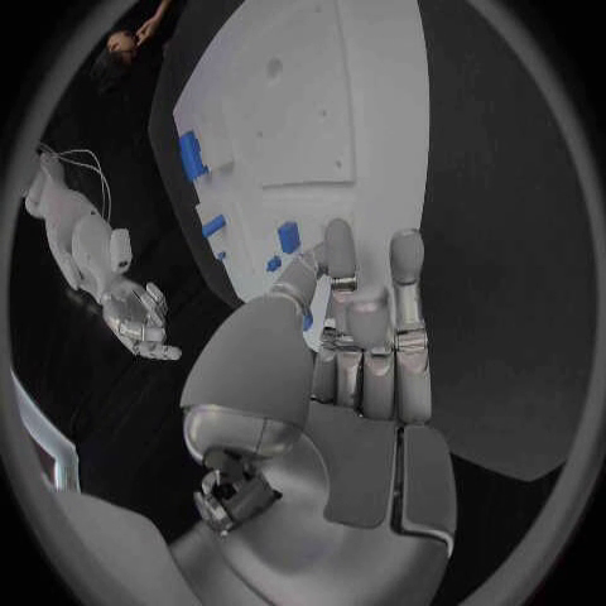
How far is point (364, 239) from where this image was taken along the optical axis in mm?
131

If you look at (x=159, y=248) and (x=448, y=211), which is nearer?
(x=448, y=211)

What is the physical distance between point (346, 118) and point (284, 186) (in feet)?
0.274

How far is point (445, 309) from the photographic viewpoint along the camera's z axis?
121 millimetres

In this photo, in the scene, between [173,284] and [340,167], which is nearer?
[340,167]

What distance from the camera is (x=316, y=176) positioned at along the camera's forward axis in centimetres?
11.9

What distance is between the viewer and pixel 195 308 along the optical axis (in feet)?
3.931

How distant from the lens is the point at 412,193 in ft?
0.296

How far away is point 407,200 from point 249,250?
0.744 ft

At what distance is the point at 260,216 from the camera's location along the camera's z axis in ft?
0.649

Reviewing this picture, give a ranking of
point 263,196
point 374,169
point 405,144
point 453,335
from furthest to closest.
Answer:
1. point 263,196
2. point 453,335
3. point 374,169
4. point 405,144

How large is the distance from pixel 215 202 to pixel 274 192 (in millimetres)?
159

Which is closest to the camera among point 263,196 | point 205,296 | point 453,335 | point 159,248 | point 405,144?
point 405,144

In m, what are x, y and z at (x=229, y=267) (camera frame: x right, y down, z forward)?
(-0.167, -0.065, 0.355)

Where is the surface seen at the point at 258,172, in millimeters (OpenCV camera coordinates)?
(-48, -110, 156)

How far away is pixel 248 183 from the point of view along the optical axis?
18.1 cm

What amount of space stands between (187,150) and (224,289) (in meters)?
0.360

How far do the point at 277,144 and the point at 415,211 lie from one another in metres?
0.120

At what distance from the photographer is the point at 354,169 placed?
104 mm

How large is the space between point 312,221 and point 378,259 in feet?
0.211

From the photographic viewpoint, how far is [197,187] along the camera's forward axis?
0.282 metres

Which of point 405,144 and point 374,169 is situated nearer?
point 405,144

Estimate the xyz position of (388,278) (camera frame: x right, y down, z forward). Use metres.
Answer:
(0.073, -0.018, 0.138)
